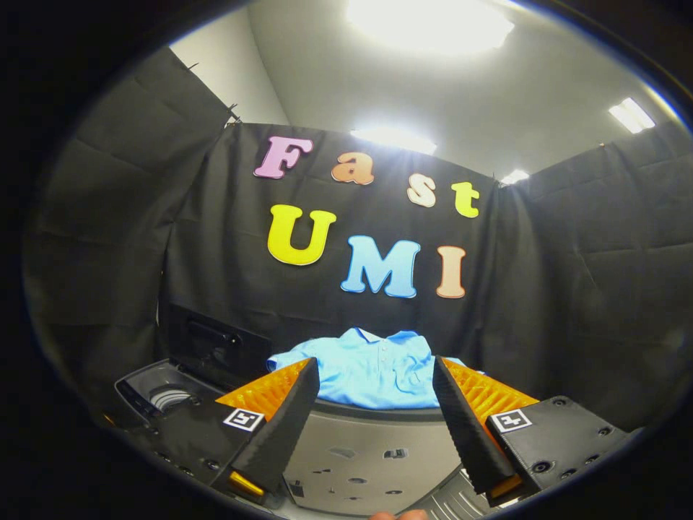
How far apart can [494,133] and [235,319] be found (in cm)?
288.4

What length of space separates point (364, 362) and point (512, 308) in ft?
2.918

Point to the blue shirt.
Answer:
(369, 368)

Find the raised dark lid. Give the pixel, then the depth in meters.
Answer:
(214, 347), 0.511 meters

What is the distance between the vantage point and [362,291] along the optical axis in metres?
1.075

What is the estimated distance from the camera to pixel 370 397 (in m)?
0.274

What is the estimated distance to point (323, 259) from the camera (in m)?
1.108

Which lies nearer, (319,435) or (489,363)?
(319,435)

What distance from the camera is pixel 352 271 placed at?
1.095 metres

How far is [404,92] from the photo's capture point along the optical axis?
5.719 feet

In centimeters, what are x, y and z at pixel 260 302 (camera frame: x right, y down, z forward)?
(-40.3, 21.9, 102.8)

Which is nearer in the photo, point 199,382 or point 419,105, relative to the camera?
point 199,382

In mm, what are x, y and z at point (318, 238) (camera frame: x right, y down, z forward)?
(-135, -117, 1127)

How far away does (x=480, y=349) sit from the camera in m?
0.950

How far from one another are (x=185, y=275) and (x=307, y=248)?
0.621 meters

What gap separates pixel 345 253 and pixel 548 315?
3.226 ft

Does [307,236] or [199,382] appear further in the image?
[307,236]

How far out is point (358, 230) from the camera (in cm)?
114.2

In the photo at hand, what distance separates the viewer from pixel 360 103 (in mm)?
2041
